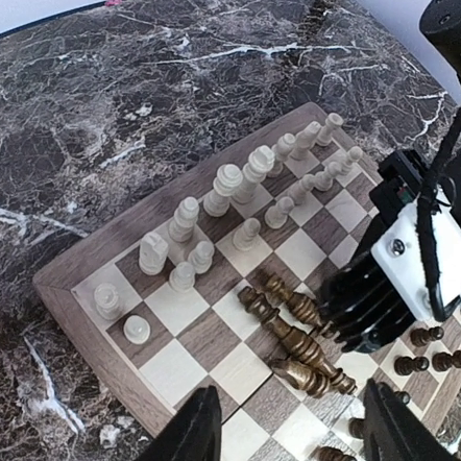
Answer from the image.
The gripper needs to line up with the dark brown turned chessmen at pixel <405, 366>; what side-to-side move does that take?
A: right: 88 mm B: left: 88 mm
A

Sighting down the gripper, is the board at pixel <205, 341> within 50 mm of that line?
A: Yes B: No
B

I need the approach-axis distance from the fingertips to the dark brown turned chessmen at pixel <405, 366>.
A: 112 mm B: 28 mm C: 56 mm D: 223 mm
A

